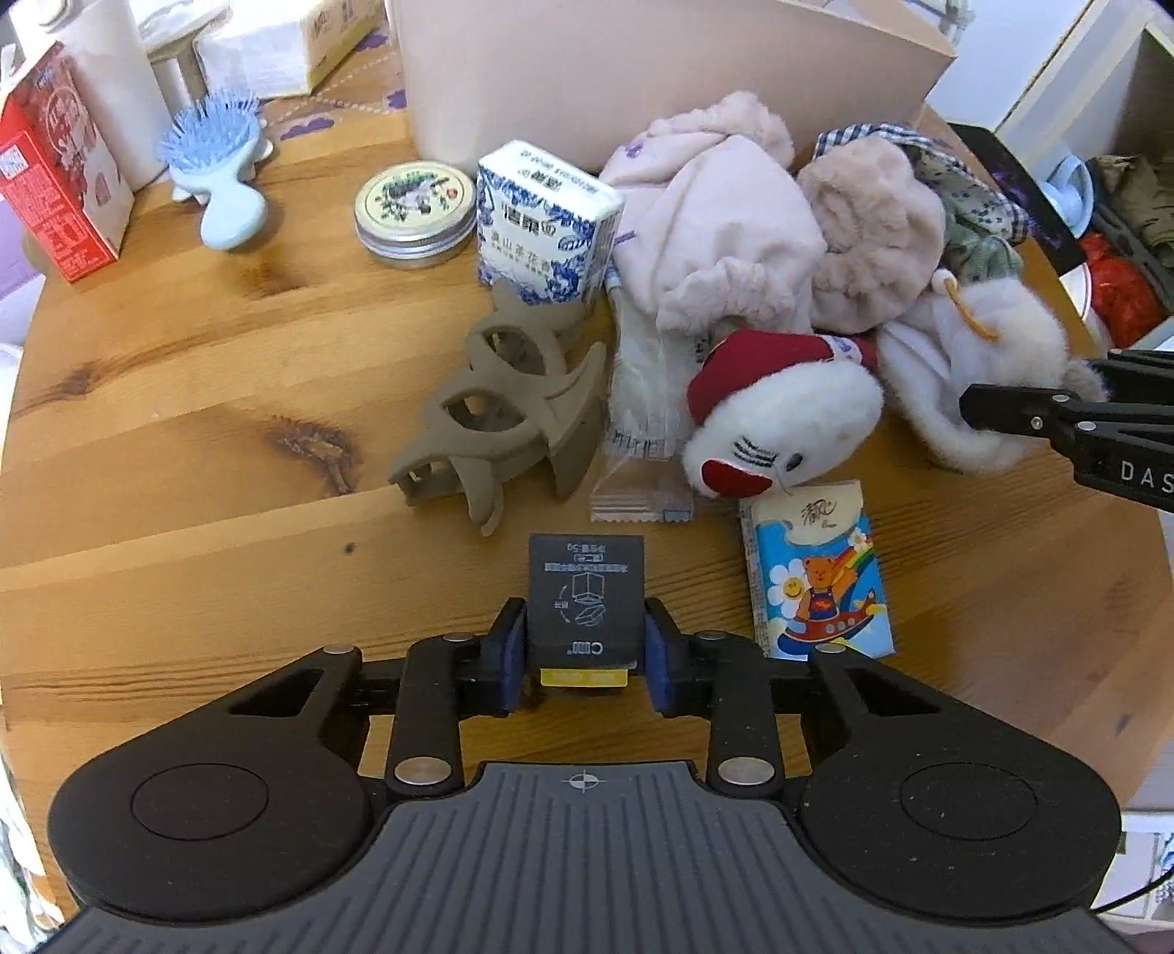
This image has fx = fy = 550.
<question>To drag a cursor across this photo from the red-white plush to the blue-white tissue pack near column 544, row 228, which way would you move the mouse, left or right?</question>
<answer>Left</answer>
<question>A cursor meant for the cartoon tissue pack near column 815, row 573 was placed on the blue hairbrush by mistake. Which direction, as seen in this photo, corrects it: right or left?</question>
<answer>Right</answer>
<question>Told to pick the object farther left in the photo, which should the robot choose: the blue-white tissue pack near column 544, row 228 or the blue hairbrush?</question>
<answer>The blue hairbrush</answer>
